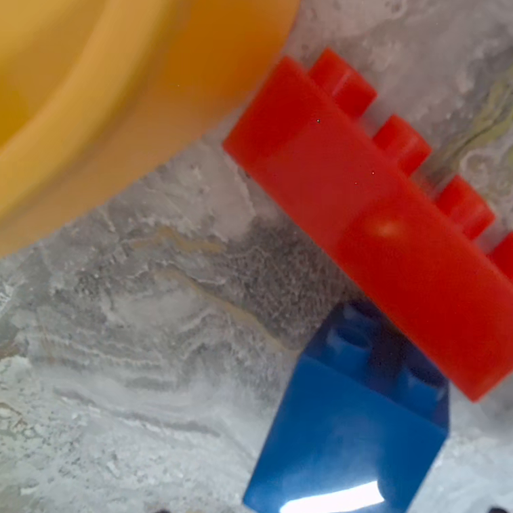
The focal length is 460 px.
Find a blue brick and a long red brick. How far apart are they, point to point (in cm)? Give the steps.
Blue brick: at (347, 442), depth ≈ 9.4 cm
Long red brick: at (389, 223), depth ≈ 8.1 cm
Offset across the image ≈ 4.1 cm
Depth offset = 9.4 − 8.1 = 1.3 cm
Total distance = √(offset across the image² + depth offset²) = √(4.1² + 1.3²) = 4.3 cm
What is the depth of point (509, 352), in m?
0.081
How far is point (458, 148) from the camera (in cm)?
10.2
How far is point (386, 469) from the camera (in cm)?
9.3
